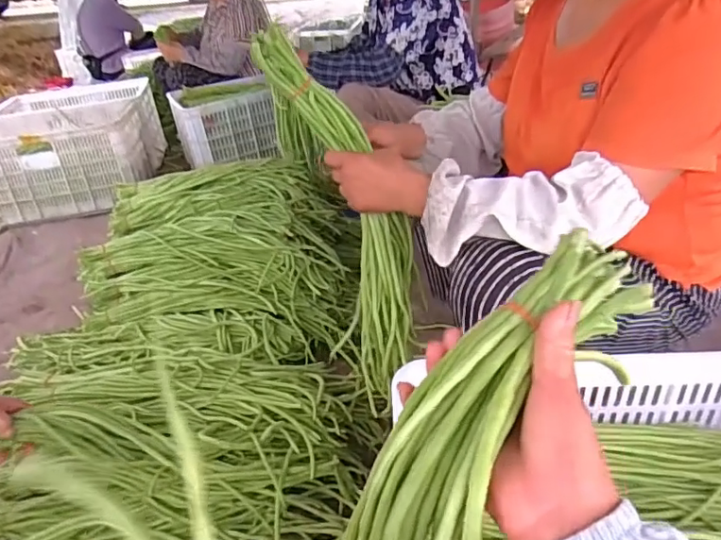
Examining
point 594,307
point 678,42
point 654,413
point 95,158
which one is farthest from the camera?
point 95,158

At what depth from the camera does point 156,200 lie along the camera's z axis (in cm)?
156.1

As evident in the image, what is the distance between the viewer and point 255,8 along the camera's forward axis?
2.29 meters

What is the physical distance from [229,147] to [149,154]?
404 mm

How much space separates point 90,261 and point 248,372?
0.54 metres

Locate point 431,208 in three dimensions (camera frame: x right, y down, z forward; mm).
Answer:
(87, -76, 667)

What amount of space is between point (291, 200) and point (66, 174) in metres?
0.93

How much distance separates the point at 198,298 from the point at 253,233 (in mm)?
200

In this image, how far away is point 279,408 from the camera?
91.8cm

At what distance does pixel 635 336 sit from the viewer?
0.77 m

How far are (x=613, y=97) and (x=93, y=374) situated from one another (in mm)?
1022

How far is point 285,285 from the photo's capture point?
123.8 cm

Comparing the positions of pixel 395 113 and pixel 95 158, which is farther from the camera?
pixel 95 158

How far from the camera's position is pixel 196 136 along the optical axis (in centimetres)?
202.0

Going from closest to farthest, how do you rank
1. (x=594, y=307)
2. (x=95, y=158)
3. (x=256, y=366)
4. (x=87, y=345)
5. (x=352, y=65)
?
(x=594, y=307), (x=256, y=366), (x=87, y=345), (x=352, y=65), (x=95, y=158)

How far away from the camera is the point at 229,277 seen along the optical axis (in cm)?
127.2

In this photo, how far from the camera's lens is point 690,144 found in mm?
644

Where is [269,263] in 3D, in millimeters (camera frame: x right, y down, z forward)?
(-213, -15, 1273)

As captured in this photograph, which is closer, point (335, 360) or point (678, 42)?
point (678, 42)

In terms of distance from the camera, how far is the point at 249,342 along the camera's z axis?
45.10 inches

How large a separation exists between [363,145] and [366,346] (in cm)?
30.2

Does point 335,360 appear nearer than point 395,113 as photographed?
Yes

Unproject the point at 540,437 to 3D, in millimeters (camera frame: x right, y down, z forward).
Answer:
(96, 89, 289)
